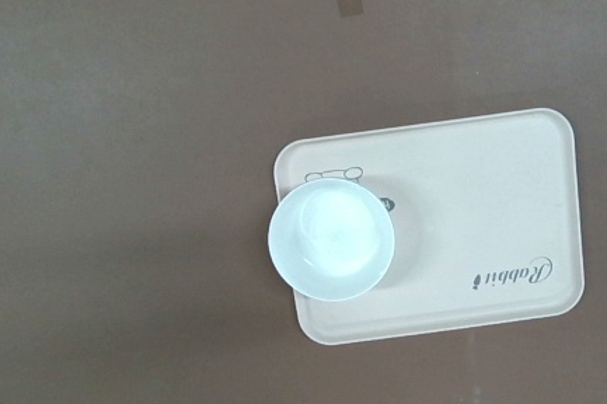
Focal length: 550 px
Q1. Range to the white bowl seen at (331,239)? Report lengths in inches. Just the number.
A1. 21.9

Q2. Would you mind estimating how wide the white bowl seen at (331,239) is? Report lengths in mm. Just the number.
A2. 120

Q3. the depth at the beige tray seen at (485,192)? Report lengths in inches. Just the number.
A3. 22.2

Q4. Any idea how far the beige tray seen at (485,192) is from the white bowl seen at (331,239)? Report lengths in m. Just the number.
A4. 0.166

